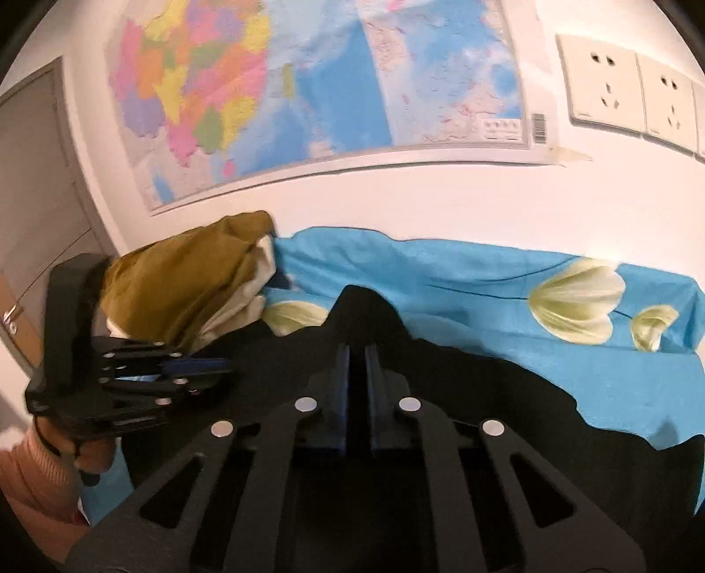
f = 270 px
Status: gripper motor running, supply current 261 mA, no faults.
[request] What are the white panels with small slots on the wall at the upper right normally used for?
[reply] Plugging in electrical devices
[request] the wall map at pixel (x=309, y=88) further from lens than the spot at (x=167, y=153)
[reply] No
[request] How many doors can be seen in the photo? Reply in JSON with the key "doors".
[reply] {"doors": 1}
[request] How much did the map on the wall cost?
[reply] I can't tell the map's price from the photo.
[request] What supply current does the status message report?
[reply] 261 mA
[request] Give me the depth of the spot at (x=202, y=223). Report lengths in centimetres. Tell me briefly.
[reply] It's about 51.8 cm away.
